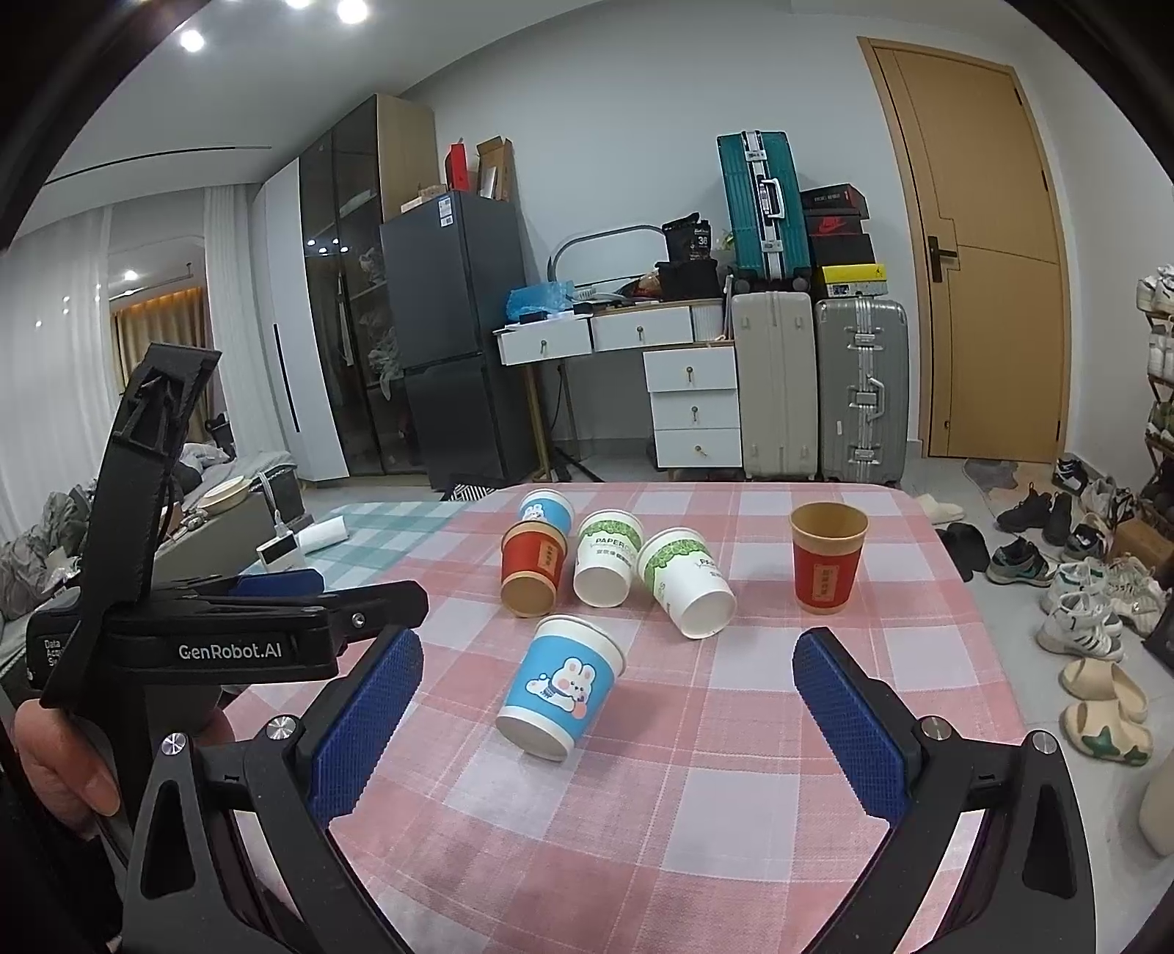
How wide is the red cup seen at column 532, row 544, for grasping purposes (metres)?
approximately 0.062 m
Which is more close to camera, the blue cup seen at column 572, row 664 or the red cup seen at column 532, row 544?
the blue cup
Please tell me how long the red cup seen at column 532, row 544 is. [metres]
approximately 0.104 m
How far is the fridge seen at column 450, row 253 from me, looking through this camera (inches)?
approximately 68.9 in
